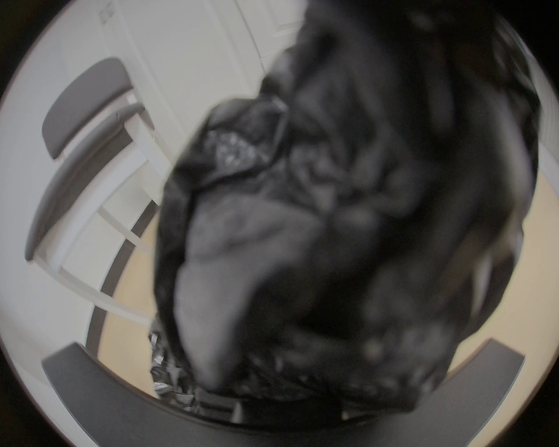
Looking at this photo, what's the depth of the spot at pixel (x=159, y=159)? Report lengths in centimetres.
18.6 cm
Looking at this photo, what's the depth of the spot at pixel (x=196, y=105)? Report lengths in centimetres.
37.0 cm
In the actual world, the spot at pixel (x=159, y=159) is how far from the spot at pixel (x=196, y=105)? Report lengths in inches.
13.7 in
